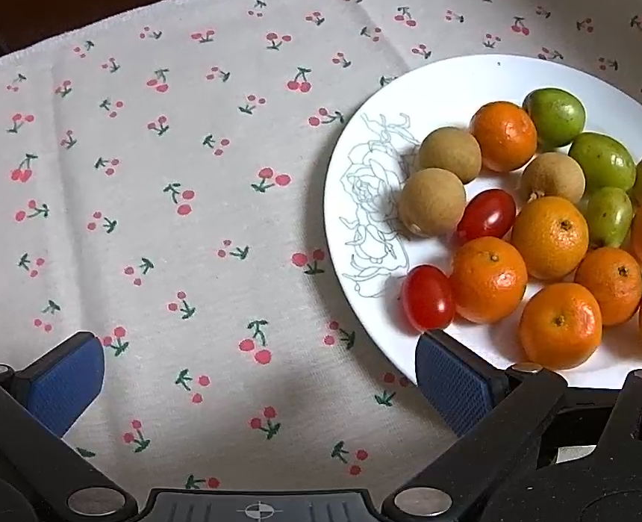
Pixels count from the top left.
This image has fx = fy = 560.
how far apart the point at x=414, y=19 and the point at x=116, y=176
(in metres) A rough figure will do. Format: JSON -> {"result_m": 0.20}
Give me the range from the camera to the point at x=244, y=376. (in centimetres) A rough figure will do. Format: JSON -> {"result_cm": 21}
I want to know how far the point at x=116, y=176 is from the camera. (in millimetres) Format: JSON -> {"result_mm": 255}
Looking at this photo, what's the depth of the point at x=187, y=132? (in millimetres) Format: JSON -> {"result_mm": 269}
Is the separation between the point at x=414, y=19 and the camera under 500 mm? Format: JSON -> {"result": true}
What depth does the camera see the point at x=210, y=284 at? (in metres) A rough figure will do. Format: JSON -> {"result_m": 0.23}
